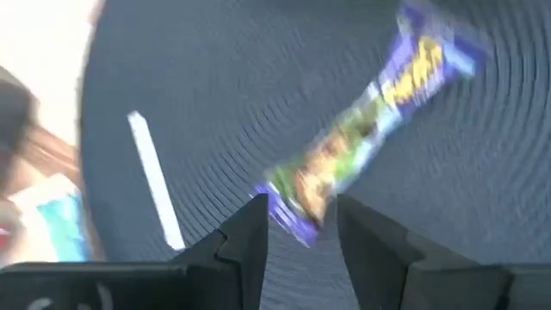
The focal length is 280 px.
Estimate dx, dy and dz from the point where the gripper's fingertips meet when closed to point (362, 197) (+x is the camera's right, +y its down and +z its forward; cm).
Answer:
(3.6, 0.4, 4.4)

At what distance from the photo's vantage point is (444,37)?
0.399 ft

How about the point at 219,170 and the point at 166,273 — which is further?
the point at 219,170

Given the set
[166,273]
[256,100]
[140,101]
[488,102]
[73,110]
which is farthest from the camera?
[73,110]

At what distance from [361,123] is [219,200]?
10.0 cm

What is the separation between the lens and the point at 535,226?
129mm

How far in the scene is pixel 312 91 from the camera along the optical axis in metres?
0.17

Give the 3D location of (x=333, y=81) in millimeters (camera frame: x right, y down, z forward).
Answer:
(33, -44, 162)

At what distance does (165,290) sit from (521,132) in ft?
0.54

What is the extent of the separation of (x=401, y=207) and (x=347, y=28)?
0.10 m

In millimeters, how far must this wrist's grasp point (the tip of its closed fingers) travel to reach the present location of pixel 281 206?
44

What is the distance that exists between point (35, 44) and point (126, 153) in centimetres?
14.7

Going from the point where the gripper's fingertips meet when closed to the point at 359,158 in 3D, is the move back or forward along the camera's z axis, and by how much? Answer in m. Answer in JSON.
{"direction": "forward", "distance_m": 0.027}

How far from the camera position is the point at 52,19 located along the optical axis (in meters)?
0.24

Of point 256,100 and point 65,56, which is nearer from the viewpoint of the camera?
point 256,100

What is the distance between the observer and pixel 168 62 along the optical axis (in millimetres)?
199

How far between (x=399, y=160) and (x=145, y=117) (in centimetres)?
17.2

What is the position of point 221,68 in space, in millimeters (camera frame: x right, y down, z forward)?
(-37, -59, 185)

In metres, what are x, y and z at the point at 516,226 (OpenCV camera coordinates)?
(0.113, 0.033, 0.131)

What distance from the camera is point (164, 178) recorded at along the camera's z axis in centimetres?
19.3

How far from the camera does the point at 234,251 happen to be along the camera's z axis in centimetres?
6.3

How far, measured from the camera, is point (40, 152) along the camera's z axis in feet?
0.77

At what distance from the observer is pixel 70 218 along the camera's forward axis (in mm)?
205

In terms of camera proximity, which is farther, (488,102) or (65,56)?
(65,56)

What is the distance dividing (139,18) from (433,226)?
9.51 inches

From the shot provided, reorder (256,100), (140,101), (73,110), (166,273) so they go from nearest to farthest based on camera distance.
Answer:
(166,273), (256,100), (140,101), (73,110)

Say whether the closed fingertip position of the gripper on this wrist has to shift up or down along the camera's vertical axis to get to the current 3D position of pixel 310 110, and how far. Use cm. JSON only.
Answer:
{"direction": "up", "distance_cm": 4.6}
